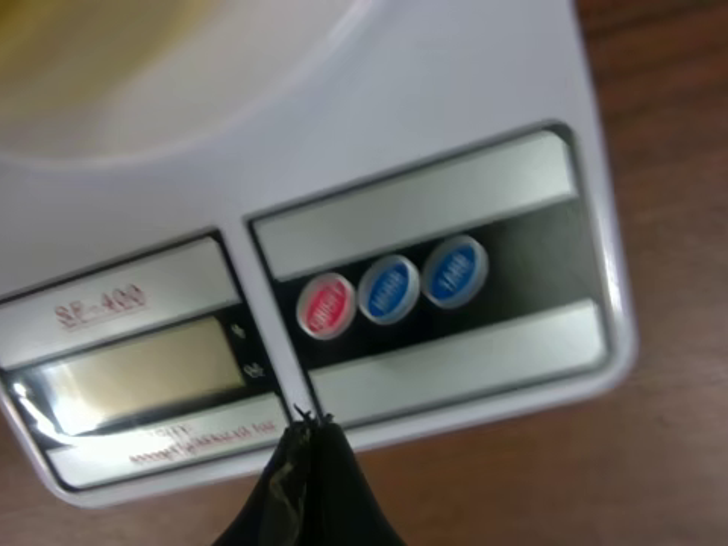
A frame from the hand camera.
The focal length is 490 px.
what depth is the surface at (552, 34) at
About 9.6 cm from the camera.
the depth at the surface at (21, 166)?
Around 10.2 cm.
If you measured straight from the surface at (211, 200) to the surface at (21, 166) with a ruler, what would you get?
Just about 4.4 cm.
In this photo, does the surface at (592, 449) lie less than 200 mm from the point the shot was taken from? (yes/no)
yes
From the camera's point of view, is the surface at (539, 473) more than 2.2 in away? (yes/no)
yes
